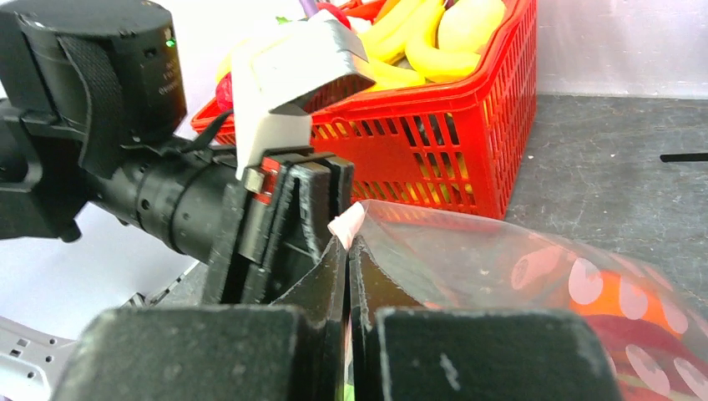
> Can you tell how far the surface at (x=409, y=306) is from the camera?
7.9 cm
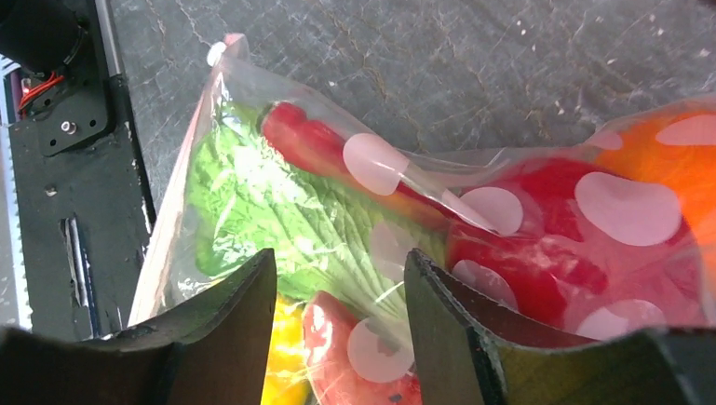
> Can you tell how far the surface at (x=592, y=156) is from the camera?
14.0 cm
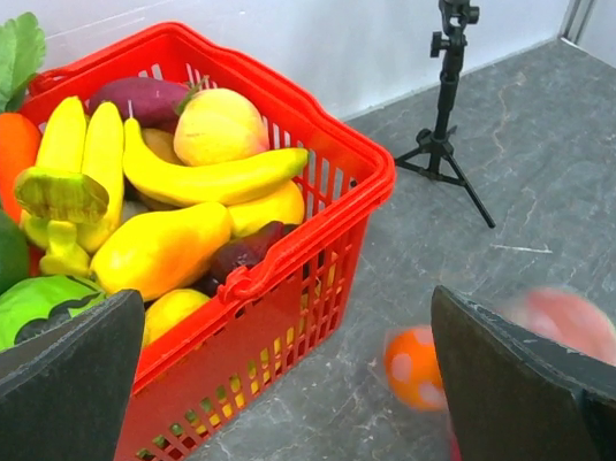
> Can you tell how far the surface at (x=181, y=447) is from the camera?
42.2 cm
